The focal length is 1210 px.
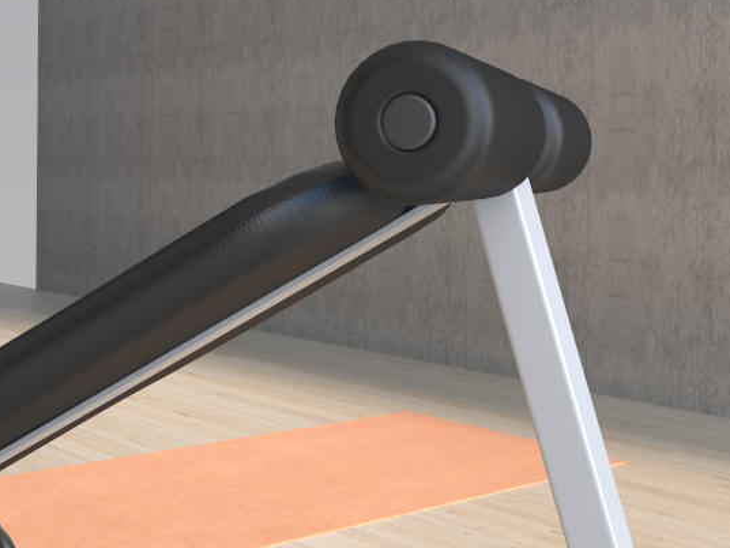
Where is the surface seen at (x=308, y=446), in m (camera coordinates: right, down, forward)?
(-0.14, 0.42, 2.99)

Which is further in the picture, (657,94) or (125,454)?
(657,94)

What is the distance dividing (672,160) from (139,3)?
9.84 feet

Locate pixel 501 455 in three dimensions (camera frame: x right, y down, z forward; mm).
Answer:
(323, 430, 2949)

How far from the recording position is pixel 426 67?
0.59 metres

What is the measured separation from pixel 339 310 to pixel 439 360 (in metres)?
0.54

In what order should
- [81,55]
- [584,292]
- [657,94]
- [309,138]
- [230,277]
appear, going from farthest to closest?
[81,55]
[309,138]
[584,292]
[657,94]
[230,277]

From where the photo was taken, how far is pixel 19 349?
2.34 ft

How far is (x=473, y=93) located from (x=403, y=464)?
232cm

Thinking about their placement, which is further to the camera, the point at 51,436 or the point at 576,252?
the point at 576,252

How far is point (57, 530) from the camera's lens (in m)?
2.25

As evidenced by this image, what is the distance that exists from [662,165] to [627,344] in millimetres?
546

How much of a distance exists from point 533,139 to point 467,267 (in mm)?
3477

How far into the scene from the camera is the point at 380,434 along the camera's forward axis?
10.3 feet

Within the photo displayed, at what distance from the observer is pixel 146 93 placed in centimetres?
561

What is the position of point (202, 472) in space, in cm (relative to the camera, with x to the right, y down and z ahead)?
(-36, 44, 271)

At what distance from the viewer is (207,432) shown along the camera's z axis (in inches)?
123

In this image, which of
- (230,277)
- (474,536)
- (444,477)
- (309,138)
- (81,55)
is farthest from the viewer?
(81,55)

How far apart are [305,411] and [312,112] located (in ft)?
5.42

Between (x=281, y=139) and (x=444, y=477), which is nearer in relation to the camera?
(x=444, y=477)

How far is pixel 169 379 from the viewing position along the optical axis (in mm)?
3859

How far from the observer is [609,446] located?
3095 mm

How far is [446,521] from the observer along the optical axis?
7.89ft
